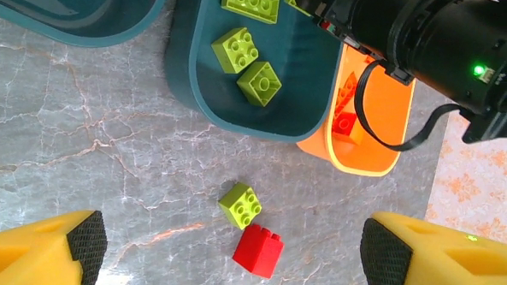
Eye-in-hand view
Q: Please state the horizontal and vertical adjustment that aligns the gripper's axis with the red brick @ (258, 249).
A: Shift 2.6 cm right and 20.6 cm down.
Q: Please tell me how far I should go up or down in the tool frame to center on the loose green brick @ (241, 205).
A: Go 15.9 cm down.
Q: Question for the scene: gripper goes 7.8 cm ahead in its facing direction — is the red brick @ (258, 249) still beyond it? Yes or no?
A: yes
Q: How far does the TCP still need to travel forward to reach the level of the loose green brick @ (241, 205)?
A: 18.0 cm forward.
